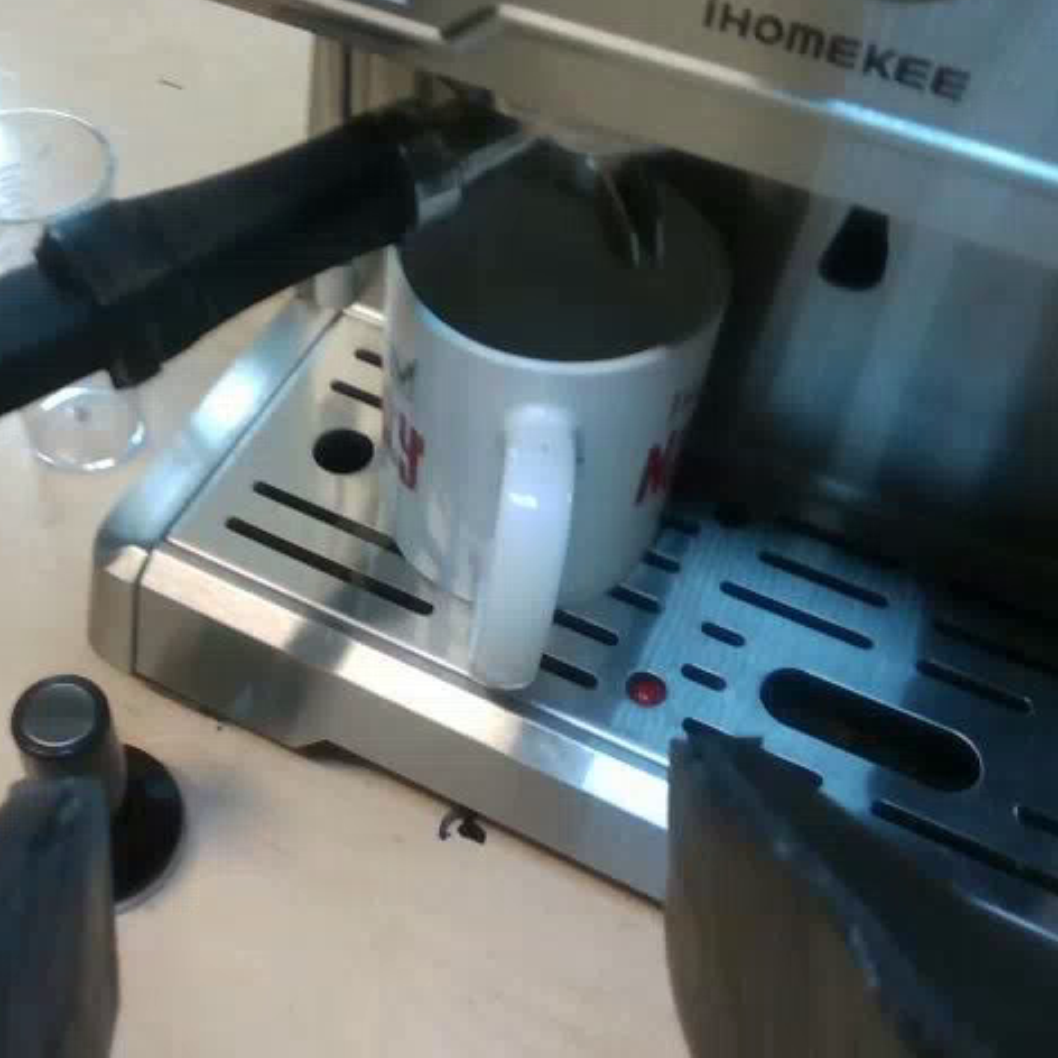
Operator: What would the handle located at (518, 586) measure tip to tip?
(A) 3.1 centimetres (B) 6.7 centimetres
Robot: B
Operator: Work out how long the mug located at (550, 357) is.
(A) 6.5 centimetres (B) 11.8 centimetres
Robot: B
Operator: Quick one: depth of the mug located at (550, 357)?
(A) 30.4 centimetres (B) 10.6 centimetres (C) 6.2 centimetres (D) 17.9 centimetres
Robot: A
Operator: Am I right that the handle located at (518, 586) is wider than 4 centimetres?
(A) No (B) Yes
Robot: A
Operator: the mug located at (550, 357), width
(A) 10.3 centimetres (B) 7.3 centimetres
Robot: B
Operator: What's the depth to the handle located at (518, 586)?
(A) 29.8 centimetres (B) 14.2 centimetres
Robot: A
